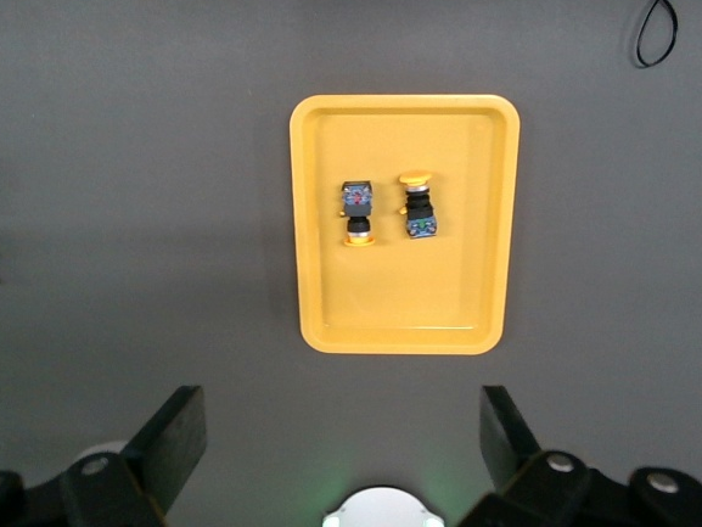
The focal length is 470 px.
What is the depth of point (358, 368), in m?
0.673
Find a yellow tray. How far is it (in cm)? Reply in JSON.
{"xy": [403, 295], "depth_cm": 63.7}
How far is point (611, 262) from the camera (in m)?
0.613
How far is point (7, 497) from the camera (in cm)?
9.6
